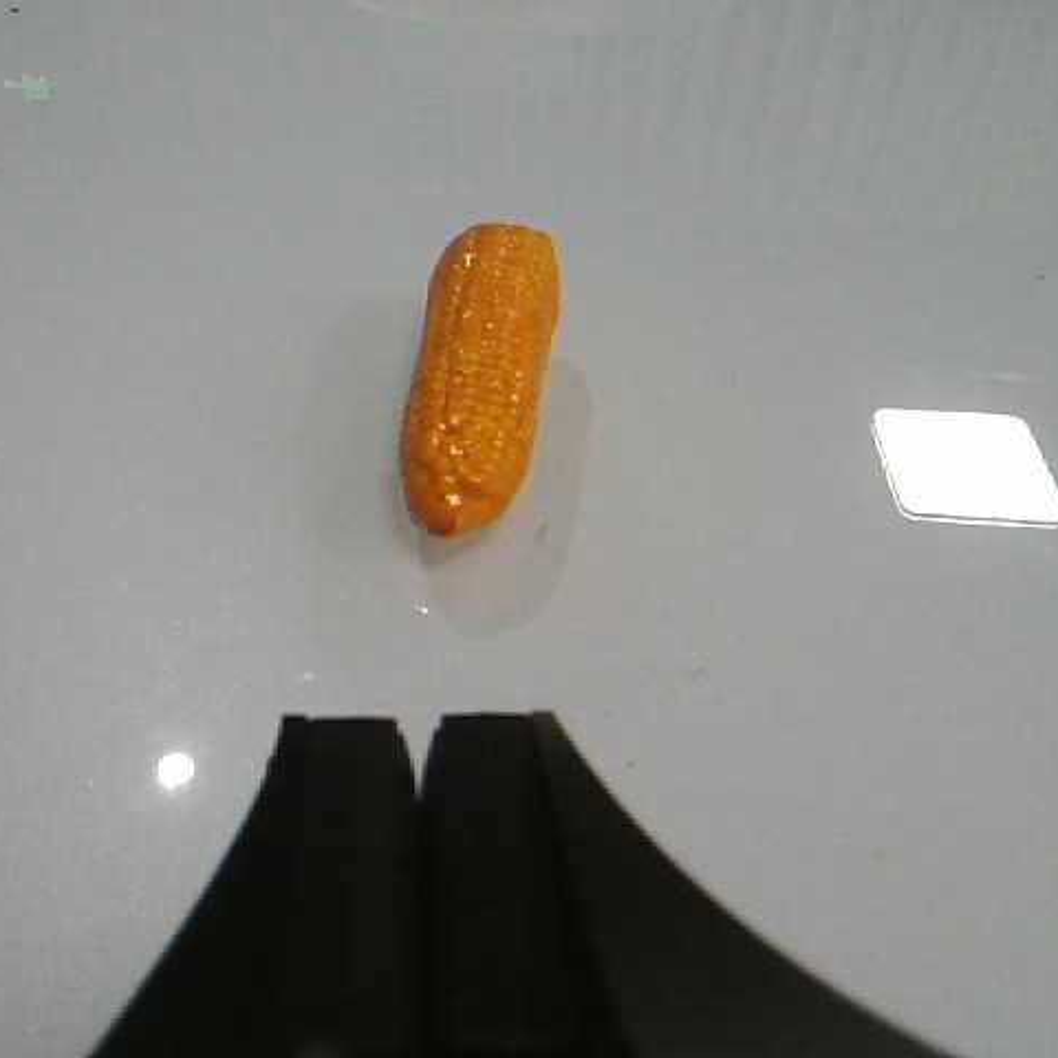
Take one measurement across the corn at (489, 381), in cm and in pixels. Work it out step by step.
Actual size ≈ 3.6 cm
Edge pixels: (416, 368), (538, 391)
Size in pixels = sqrt((538 - 416)^2 + (391 - 368)^2) = 124 px
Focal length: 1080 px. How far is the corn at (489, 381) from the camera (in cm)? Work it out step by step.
Depth = focal length * actual size / size in pixels = 1080 * 3.6 / 124 = 31.4 cm
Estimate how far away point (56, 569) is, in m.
0.308
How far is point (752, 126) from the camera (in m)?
0.528
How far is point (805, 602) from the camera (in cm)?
30.0
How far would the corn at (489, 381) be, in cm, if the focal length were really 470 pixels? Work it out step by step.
Depth = focal length * actual size / size in pixels = 470 * 3.6 / 124 = 13.6 cm
